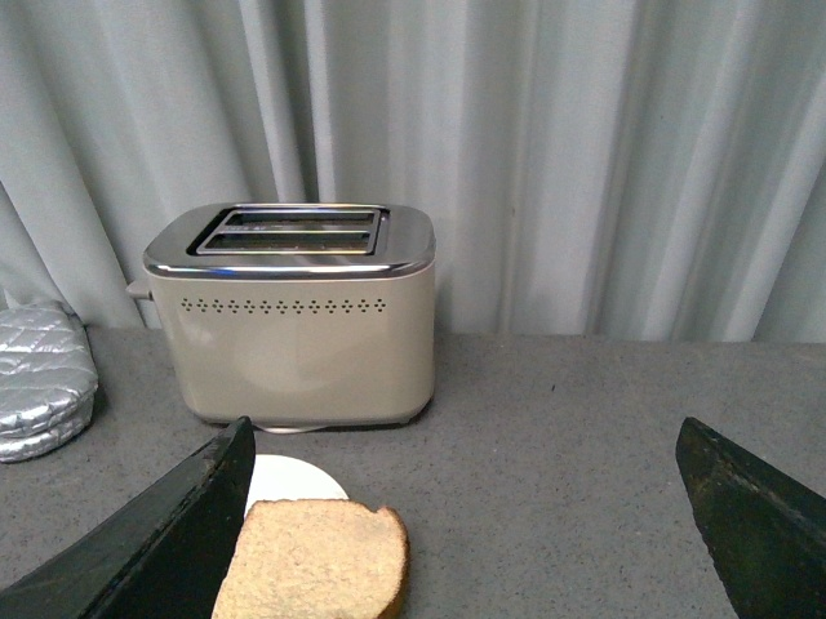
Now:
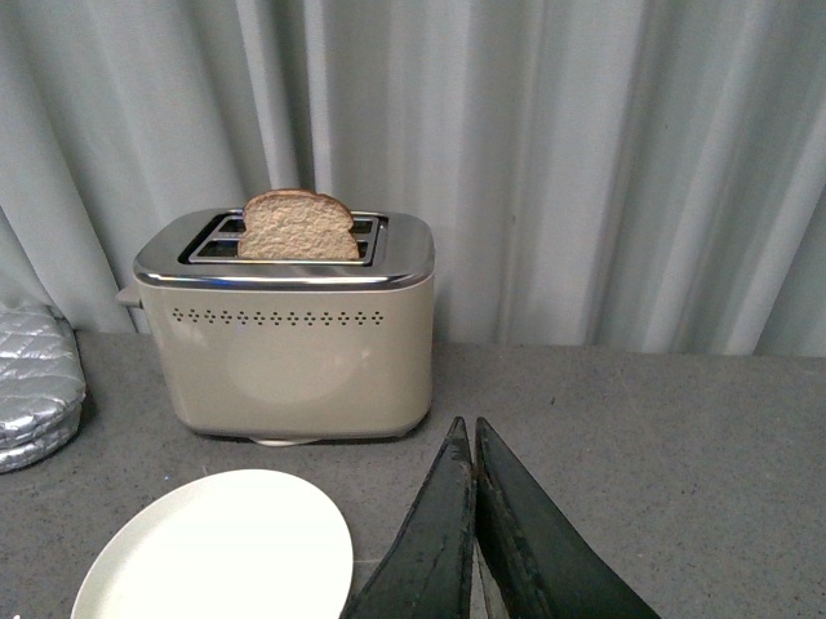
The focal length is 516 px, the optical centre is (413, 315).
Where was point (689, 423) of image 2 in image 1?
[687, 408]
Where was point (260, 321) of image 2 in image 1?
[266, 310]
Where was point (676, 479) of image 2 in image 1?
[674, 460]
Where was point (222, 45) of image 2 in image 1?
[226, 44]
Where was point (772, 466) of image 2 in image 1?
[768, 447]
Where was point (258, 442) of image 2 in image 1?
[266, 430]
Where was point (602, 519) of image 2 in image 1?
[601, 499]
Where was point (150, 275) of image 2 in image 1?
[159, 266]
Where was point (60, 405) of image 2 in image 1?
[73, 395]
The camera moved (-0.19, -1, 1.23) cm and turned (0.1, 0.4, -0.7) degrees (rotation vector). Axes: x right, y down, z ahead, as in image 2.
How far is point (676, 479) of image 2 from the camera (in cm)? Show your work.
Match in image 1: (674, 460)
Lens distortion: small
Corrected for the turn = (674, 460) rotated by (-0.1, -0.4, 0.7) degrees = (668, 464)
Parallax in y = 464 − 479 = -15 px
Pixels from centre = 464 − 315 = 149 px
Depth = (focal length × move down − pixels from centre × move ahead) ÷ parallax = (516 × (-1) − 149 × 1.23) ÷ (-15) = (-516 − 183.27) ÷ (-15) = -699.27 ÷ (-15) = 46.6 cm
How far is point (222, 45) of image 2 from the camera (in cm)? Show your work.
Match in image 1: (226, 44)
Lens distortion: small
Corrected for the turn = (226, 44) rotated by (-0.1, -0.4, 0.7) degrees = (225, 42)
Parallax in x = 225 − 222 = 3 px, too small to triangulate
Estimated depth ≈ 51.5 cm
